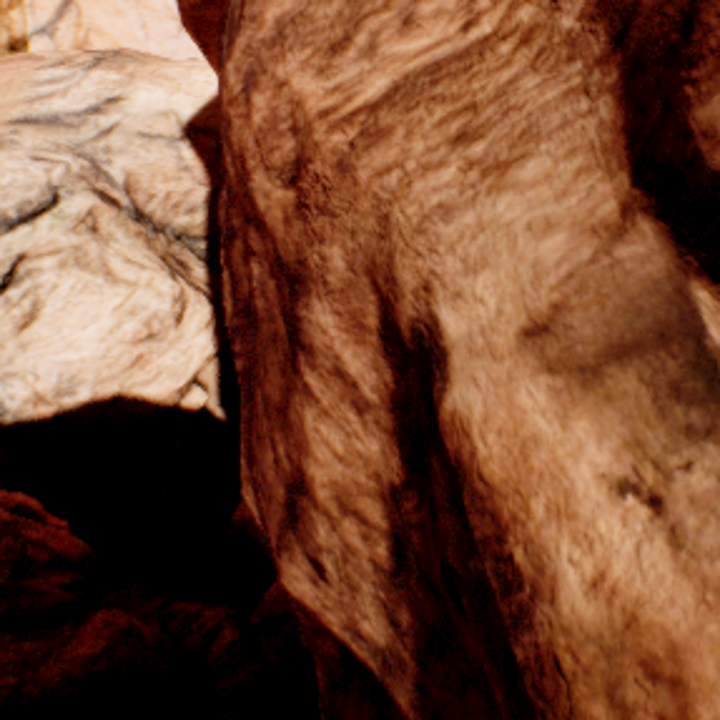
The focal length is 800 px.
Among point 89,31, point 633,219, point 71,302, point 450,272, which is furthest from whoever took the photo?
point 89,31

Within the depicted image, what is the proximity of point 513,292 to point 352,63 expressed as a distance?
222 cm

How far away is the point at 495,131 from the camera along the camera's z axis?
4.57 metres

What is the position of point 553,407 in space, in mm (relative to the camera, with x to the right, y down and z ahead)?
(964, 226, 3998)

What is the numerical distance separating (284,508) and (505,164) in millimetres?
4002

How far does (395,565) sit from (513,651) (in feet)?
7.29

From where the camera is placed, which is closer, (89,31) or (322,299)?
(322,299)

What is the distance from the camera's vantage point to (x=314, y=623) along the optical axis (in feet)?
26.1

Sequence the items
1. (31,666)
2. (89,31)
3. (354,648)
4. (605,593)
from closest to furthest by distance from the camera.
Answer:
(605,593) → (354,648) → (31,666) → (89,31)

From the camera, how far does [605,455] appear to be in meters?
3.86

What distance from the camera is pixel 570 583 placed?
3.82 m

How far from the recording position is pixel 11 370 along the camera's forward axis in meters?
15.9

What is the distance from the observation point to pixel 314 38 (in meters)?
5.78

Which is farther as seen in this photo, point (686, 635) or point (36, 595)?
point (36, 595)

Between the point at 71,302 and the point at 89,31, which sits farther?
the point at 89,31

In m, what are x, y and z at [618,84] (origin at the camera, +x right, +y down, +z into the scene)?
(1.45, -1.54, 4.18)

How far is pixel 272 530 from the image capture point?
7.91 meters

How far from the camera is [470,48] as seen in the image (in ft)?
16.3

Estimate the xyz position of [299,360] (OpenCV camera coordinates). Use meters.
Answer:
(-0.41, -0.04, 6.38)

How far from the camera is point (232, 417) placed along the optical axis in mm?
20796

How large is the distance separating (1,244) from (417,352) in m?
12.2

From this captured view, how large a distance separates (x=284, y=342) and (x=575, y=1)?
3.58m

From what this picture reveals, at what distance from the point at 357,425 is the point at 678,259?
2830 mm
